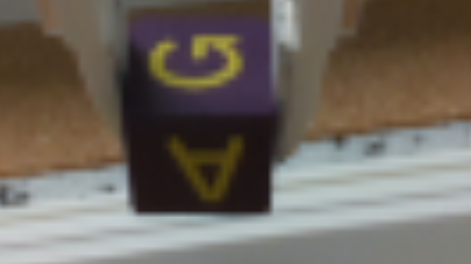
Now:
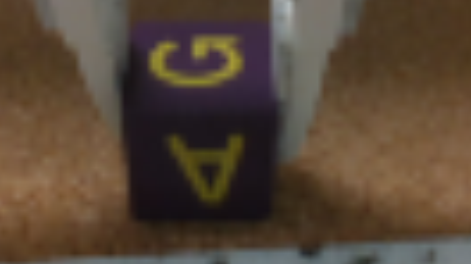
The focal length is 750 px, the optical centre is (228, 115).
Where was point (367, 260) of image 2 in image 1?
[378, 146]
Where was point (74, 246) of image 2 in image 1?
hidden
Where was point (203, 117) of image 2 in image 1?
moved
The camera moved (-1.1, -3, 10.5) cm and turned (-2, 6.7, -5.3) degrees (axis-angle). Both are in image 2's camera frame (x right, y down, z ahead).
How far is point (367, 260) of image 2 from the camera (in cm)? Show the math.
In image 1: (378, 146)
Lens distortion: small
Without the rotation = (378, 146) rotated by (2, -6.7, 5.3) degrees = (286, 129)
Parallax in y = 129 - 260 = -131 px
Pixels from centre = 129 - 115 = 14 px
Depth = (focal length × move down - pixels from centre × move ahead) / parallax = (750 × (-3) - 14 × 10.5) / (-131) = (-2250 - 147) / (-131) = -2397 / (-131) = 18.3 cm
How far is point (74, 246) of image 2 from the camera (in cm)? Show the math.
In image 1: hidden, so can't triangulate
Depth by eye ≈ 17.5 cm
